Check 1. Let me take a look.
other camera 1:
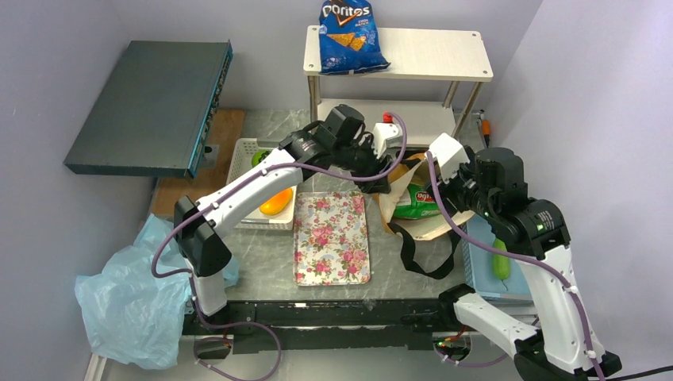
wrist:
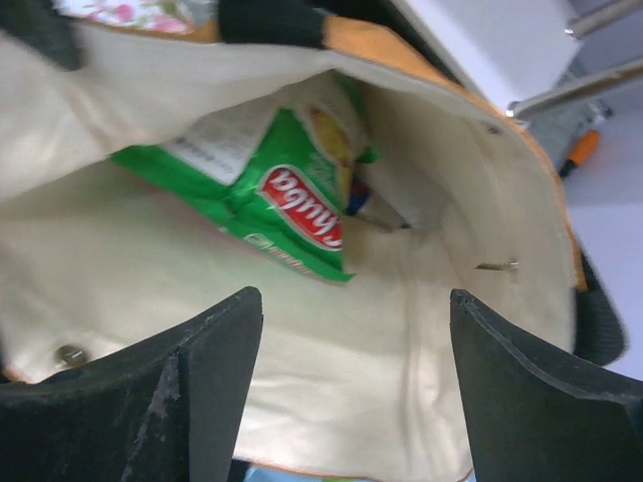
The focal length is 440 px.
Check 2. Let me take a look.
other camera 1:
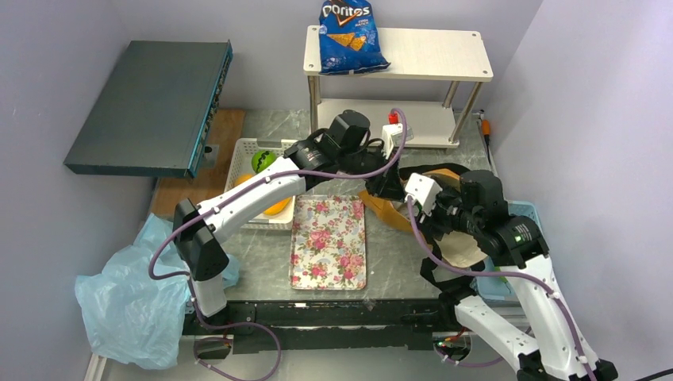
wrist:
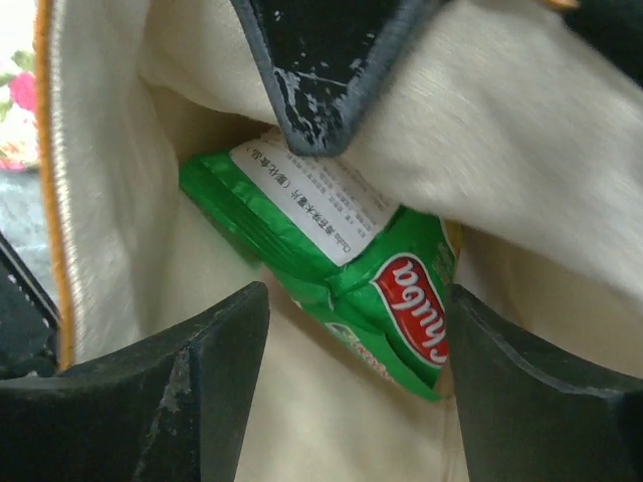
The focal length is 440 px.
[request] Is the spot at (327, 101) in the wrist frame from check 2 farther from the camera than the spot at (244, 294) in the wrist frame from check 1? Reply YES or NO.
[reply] NO
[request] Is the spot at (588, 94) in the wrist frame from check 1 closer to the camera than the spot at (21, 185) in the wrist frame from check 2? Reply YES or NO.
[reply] NO
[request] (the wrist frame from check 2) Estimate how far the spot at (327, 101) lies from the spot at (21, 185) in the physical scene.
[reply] 13 in
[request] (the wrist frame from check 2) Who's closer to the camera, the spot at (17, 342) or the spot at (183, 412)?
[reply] The spot at (183, 412)
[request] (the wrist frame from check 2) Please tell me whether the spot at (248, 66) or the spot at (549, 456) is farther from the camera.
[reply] The spot at (248, 66)
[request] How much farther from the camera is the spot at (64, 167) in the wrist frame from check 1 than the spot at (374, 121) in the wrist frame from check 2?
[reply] 5 in
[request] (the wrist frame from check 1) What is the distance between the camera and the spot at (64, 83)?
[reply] 7 in
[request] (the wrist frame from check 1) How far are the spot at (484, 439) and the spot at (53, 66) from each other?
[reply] 8 in
